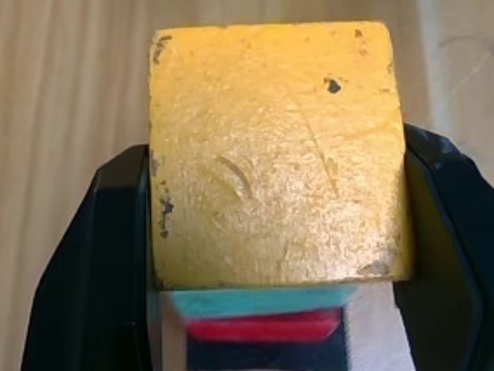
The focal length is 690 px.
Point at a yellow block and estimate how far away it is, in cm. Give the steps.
Pixel: (275, 119)
Edge pixels: (273, 26), (283, 286)
Size in the image = √((283 - 273)² + (286 - 26)²) = 260 px
True size ≈ 4.0 cm
Distance = focal length · true size / size in the image = 690 · 4.0 / 260 = 10.6 cm
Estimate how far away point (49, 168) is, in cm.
24.0
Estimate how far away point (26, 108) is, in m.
0.250
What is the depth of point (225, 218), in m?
0.098
